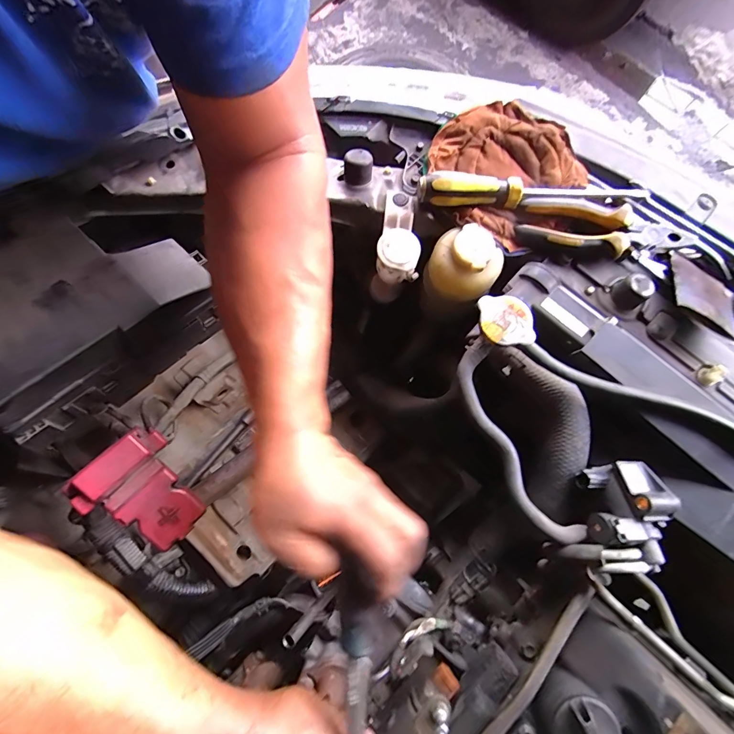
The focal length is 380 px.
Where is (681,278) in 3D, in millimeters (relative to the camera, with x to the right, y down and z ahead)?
(319, -90, 387)

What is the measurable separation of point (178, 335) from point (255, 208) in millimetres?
186

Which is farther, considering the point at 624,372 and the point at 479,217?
the point at 479,217

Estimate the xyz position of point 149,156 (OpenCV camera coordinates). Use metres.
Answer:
(-0.219, -0.212, 0.384)

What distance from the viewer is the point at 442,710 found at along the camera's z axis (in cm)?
27.2

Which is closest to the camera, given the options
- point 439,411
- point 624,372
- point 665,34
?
point 624,372

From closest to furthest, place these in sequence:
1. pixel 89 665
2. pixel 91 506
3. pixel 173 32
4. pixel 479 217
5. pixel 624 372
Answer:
pixel 173 32, pixel 89 665, pixel 91 506, pixel 624 372, pixel 479 217

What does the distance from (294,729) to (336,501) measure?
0.163m

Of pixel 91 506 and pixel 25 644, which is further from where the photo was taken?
pixel 91 506

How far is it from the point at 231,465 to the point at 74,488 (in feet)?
0.646

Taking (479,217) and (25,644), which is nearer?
(25,644)

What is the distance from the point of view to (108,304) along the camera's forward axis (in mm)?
336

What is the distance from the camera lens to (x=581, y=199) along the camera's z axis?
0.404m

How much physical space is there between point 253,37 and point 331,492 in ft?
0.873

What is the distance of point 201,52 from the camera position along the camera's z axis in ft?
0.658

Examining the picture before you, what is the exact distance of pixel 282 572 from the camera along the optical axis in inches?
24.11

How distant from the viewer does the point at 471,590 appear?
38.3 centimetres

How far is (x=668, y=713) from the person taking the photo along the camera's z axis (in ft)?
0.890

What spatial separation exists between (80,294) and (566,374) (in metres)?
0.433

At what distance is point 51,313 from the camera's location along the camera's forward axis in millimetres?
323

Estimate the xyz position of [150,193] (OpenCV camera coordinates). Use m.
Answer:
(-0.222, -0.178, 0.392)

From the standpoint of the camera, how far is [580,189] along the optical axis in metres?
0.408

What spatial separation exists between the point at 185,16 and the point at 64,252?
25.4cm
